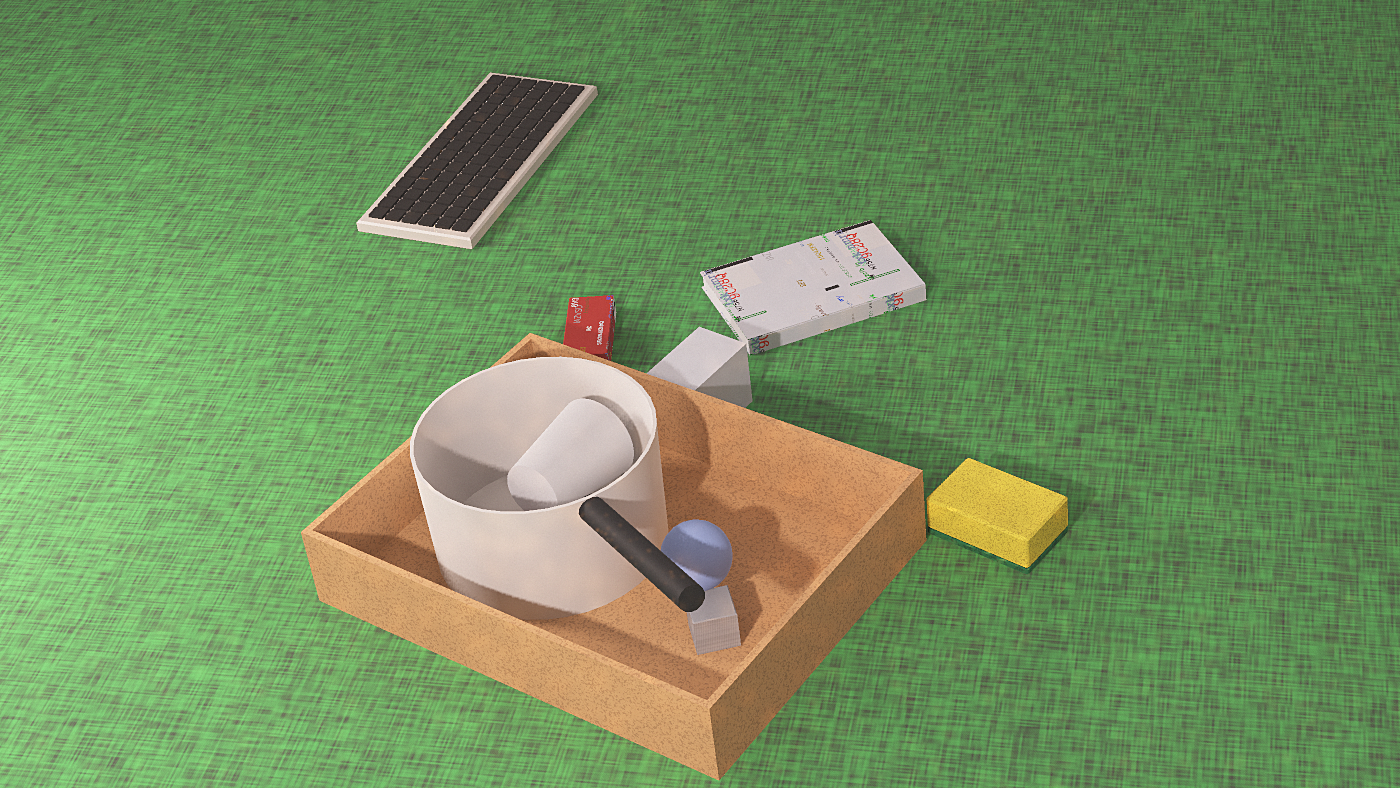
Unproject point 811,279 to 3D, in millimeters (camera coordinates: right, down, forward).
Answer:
(104, -107, 2163)

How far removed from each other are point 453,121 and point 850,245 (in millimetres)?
501

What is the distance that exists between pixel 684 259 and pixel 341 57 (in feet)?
1.98

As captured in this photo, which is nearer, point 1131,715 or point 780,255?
point 1131,715

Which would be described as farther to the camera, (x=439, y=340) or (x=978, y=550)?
(x=439, y=340)

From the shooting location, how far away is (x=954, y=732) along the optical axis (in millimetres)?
1720

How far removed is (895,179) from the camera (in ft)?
7.60

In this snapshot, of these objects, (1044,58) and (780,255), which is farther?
(1044,58)

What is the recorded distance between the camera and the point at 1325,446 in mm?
1932

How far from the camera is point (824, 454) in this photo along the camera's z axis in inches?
74.50

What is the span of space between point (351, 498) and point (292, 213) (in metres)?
0.57

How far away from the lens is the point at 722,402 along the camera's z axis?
193.8cm

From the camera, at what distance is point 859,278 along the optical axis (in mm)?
2157

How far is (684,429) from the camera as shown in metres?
1.98

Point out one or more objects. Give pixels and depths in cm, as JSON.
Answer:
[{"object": "sponge", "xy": [997, 515], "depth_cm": 184.8}, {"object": "book", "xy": [812, 287], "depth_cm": 215.3}]

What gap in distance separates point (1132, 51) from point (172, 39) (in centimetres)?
110.2

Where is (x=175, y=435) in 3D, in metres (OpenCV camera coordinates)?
(-0.475, 0.038, 2.101)

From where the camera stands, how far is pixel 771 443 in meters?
1.92
